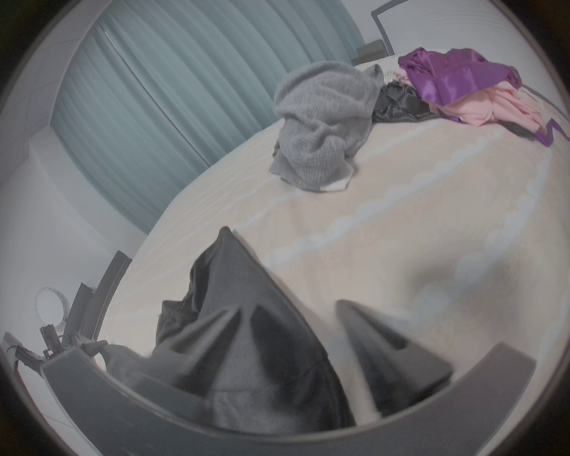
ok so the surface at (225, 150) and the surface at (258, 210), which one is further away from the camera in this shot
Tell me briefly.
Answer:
The surface at (225, 150) sits farther back.
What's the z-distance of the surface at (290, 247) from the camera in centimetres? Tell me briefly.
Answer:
Looks like 13.0 centimeters.
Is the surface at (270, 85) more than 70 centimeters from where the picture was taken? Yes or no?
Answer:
yes
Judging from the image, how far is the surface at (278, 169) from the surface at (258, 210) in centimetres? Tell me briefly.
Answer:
5.7 centimeters
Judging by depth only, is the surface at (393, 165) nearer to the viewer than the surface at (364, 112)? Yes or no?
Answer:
yes
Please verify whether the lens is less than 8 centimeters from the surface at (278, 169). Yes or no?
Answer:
no
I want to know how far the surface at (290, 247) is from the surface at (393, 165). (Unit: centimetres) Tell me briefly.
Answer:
Straight line: 13.1 centimeters.
